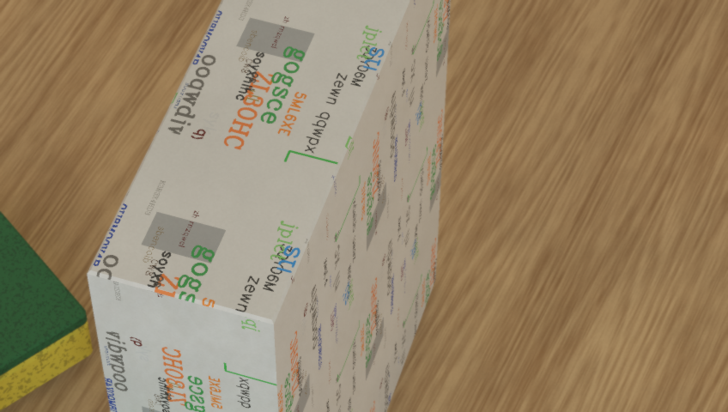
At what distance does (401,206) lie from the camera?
2.230 feet

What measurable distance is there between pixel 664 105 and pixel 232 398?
0.324 m

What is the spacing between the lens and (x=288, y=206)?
1.842 feet

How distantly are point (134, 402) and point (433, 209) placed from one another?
18.4 centimetres

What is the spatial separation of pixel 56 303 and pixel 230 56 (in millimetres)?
192

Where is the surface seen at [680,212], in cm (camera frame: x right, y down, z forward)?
(12.0, 0.2, 81.3)

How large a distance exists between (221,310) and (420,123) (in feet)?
0.500

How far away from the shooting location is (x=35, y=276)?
2.497ft

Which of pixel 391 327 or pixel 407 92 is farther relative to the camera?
pixel 391 327

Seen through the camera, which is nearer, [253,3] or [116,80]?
[253,3]

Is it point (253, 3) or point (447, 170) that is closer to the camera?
point (253, 3)

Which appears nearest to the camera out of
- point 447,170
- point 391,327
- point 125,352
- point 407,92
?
point 125,352

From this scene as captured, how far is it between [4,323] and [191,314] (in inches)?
8.54

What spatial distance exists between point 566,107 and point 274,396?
1.015 feet

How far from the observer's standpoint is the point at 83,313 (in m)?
0.752

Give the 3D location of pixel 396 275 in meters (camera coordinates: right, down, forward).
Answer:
(0.011, 0.023, 0.704)

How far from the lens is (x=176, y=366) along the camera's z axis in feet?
1.875

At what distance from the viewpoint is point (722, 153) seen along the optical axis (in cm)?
83.1

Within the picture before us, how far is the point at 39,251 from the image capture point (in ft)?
2.628

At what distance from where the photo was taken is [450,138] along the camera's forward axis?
83.5 centimetres

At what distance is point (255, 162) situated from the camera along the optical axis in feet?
1.871

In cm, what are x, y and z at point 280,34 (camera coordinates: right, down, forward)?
(-2.3, -4.8, 59.8)

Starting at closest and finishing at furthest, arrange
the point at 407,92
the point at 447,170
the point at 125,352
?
the point at 125,352
the point at 407,92
the point at 447,170
